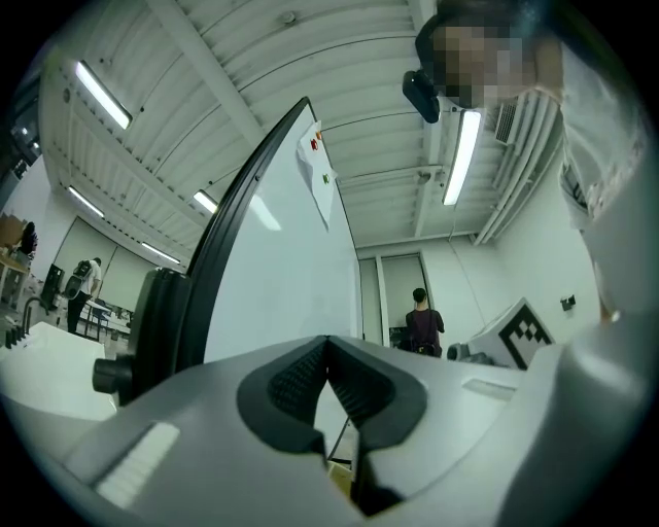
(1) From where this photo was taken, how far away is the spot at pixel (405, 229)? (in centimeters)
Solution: Close to 212.6 cm.
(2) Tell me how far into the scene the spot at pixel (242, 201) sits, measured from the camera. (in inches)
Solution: 4.3 in or so.
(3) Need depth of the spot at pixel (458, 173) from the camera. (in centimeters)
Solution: It's about 100.4 cm away.
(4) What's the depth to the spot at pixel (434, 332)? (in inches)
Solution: The depth is 53.0 in.
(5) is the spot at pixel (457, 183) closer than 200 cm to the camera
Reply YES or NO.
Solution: YES
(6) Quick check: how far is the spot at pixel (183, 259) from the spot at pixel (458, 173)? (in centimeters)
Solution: Around 473.1 cm, point to point.
